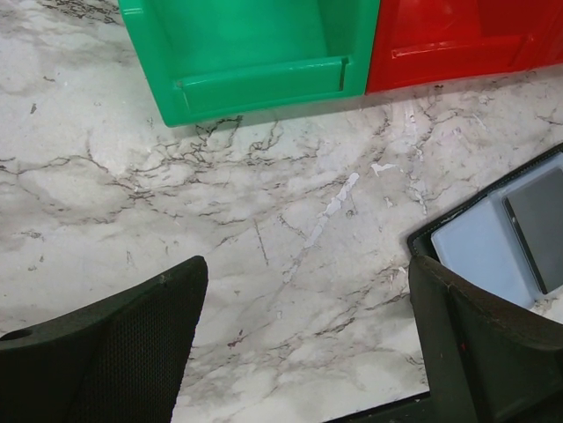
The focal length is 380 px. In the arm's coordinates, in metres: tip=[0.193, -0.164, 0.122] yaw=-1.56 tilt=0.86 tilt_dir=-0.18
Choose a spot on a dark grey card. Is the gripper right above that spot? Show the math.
Dark grey card: pixel (541, 206)
Spot straight below the gripper: (277, 238)
Error right in the picture ~ 0.198 m
Error up in the picture ~ 0.021 m
Picture right, in the arm's axes = (cos(yaw), sin(yaw)) = (cos(-1.56), sin(-1.56)) = (0.011, -1.000)
Picture up, in the arm's axes = (-sin(yaw), cos(yaw)) = (1.000, 0.011)
Move = error right * picture right + error up * picture up = 0.198 * (0.011, -1.000) + 0.021 * (1.000, 0.011) = (0.023, -0.198) m
New position = tip + move = (0.193, -0.164) + (0.023, -0.198) = (0.216, -0.362) m
Length of the move = sqrt(0.023**2 + (-0.198)**2) = 0.199 m
Lined up (within 0.02 m)? 0.199 >= 0.02, so no
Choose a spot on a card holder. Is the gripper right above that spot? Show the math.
Card holder: pixel (521, 238)
Spot straight below the gripper: (277, 238)
Error right in the picture ~ 0.182 m
Error up in the picture ~ -0.003 m
Picture right, in the arm's axes = (cos(yaw), sin(yaw)) = (cos(-1.56), sin(-1.56)) = (0.011, -1.000)
Picture up, in the arm's axes = (-sin(yaw), cos(yaw)) = (1.000, 0.011)
Move = error right * picture right + error up * picture up = 0.182 * (0.011, -1.000) + (-0.003) * (1.000, 0.011) = (-0.001, -0.182) m
New position = tip + move = (0.193, -0.164) + (-0.001, -0.182) = (0.192, -0.346) m
Length of the move = sqrt((-0.001)**2 + (-0.182)**2) = 0.182 m
Lined up (within 0.02 m)? 0.182 >= 0.02, so no
